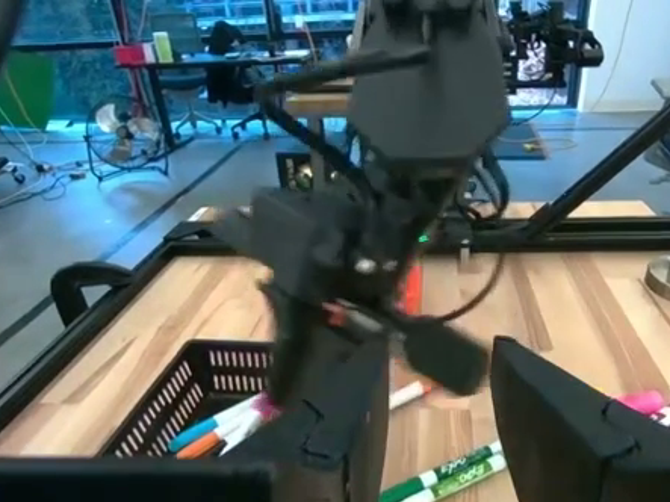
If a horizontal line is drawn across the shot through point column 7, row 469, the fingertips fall above it.
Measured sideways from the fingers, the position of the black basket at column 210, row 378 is 7.0 inches left.
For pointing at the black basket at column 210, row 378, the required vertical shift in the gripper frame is down.
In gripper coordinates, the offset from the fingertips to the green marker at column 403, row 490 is 0.3 inches left, 7.9 inches down and 6.8 inches forward.
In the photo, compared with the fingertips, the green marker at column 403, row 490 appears lower.
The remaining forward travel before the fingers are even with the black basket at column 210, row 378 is 11.2 inches.
